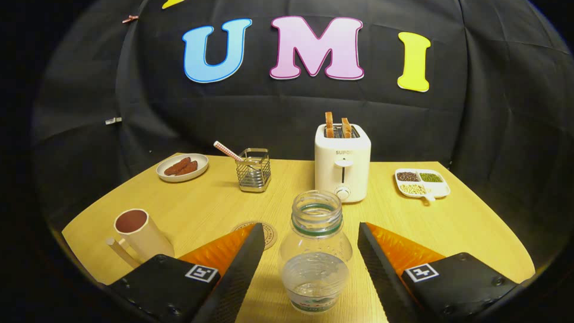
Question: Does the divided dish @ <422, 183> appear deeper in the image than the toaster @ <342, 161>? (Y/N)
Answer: Y

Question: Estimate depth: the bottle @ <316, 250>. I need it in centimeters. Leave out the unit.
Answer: 11.9

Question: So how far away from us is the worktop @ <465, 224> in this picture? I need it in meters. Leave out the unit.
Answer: 0.258

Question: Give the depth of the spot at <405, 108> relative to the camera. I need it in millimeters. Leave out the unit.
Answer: 595

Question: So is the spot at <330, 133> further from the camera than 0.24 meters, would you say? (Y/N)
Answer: Y

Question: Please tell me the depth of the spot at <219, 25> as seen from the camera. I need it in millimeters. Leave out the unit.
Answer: 551

